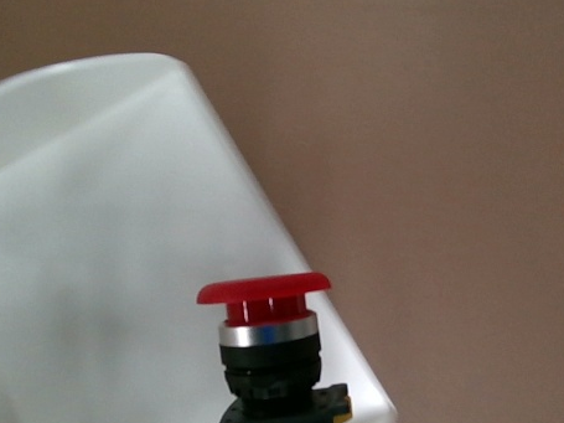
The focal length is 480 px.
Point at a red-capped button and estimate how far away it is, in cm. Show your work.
Pixel: (264, 300)
Edges: (262, 278), (267, 322)
Span in the image = √((267 − 262)² + (322 − 278)²) = 44 px
Real span ≈ 1.3 cm
Depth = focal length × real span / span in the image = 480 × 1.3 / 44 = 14.2 cm
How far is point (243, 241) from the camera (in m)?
0.298
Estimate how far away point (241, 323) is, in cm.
13.8
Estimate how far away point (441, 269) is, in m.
0.437
